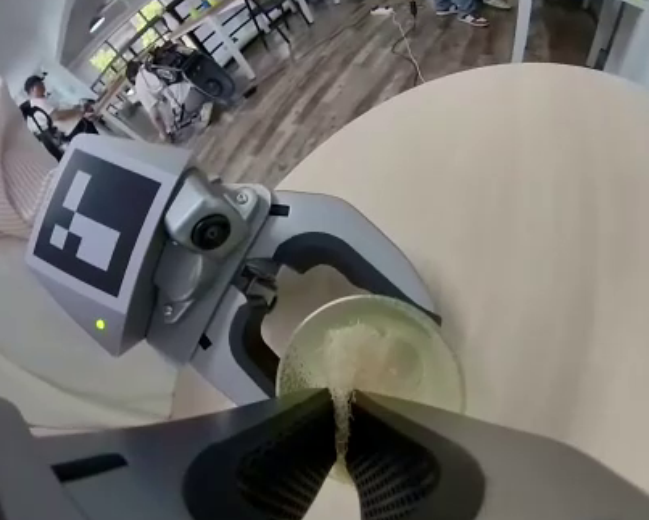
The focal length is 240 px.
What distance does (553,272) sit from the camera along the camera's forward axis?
13.9 cm

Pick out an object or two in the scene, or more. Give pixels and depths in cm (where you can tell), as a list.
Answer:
- scrubber (343, 403): 9.8 cm
- cup (384, 359)

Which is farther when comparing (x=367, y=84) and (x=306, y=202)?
(x=367, y=84)

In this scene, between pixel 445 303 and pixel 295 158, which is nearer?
pixel 445 303

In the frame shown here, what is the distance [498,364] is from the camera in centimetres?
13.6

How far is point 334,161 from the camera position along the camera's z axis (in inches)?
9.83

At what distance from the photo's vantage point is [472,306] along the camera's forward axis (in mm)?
156

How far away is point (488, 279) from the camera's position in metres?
0.158

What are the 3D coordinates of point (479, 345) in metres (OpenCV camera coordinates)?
(0.108, 0.060, 0.146)

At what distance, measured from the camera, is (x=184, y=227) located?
0.088m

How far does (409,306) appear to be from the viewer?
0.111 m

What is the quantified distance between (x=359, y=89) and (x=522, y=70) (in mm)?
1357

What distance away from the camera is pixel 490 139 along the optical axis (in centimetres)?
19.2

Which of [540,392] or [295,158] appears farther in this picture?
[295,158]

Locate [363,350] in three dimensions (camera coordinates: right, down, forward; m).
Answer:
(0.018, 0.042, 0.109)

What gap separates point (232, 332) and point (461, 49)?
1.943 m

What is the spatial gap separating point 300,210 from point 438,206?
12.8 cm

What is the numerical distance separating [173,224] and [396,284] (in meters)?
0.103
